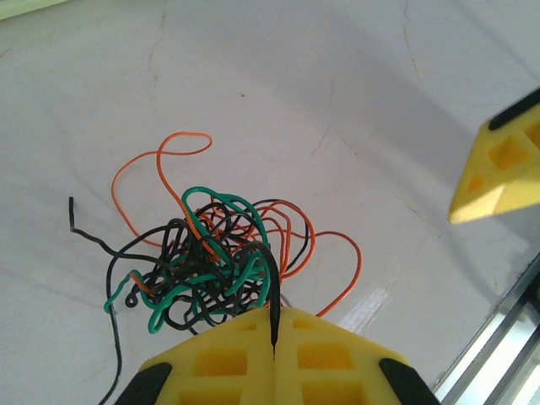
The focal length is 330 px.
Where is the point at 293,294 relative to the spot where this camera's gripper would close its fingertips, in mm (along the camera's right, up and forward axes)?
(16, -38, 168)

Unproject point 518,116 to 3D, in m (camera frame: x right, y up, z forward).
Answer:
(0.094, 0.033, 0.124)

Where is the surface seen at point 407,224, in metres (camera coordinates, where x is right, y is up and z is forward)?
(0.126, -0.021, 0.304)

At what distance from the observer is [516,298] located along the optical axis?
0.315 metres

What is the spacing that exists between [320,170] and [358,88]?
0.332 ft

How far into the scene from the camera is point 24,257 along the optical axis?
0.223 m

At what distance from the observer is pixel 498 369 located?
0.291 m

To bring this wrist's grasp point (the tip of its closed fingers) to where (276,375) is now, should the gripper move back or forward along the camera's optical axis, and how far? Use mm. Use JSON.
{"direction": "back", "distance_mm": 33}

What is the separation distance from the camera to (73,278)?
227 mm

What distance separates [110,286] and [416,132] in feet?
1.005

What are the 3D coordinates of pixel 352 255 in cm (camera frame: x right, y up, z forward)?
(7.0, -4.5, 28.3)

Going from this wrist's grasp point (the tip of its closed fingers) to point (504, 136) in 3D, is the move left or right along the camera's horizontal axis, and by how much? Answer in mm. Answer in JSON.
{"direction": "right", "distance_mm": 88}

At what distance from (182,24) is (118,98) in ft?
0.304

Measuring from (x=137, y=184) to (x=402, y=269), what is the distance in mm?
234

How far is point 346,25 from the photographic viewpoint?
1.129 feet

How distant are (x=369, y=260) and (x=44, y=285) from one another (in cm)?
24.7

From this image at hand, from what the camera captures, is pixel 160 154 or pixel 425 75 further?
pixel 425 75

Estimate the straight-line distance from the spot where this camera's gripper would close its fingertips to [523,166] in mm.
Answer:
105

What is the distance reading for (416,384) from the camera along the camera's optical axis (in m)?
0.057

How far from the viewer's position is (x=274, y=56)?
312 millimetres

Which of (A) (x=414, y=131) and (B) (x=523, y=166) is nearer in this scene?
(B) (x=523, y=166)

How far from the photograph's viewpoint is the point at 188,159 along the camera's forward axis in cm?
26.8

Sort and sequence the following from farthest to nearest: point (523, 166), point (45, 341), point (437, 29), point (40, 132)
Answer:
point (437, 29)
point (40, 132)
point (45, 341)
point (523, 166)

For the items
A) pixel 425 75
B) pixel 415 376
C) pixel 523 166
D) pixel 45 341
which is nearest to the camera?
pixel 415 376

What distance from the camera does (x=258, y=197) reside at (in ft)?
0.900

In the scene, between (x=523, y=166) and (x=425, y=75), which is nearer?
(x=523, y=166)

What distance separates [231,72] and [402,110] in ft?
0.574
